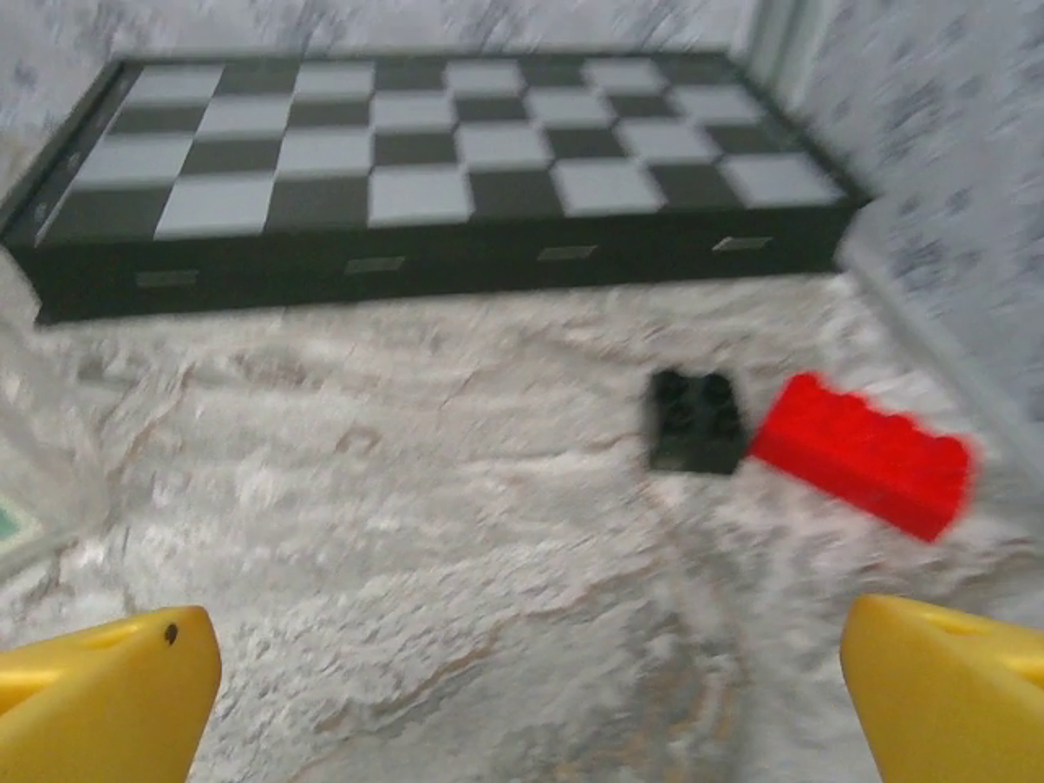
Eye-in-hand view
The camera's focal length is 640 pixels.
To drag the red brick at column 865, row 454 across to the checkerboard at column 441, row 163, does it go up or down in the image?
Up

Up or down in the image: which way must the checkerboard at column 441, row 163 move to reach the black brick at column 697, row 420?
Down

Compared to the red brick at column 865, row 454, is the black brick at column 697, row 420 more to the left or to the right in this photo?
Left

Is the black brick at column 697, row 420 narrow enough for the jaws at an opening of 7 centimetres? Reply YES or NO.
YES

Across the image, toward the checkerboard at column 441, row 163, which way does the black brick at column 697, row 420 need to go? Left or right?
Left

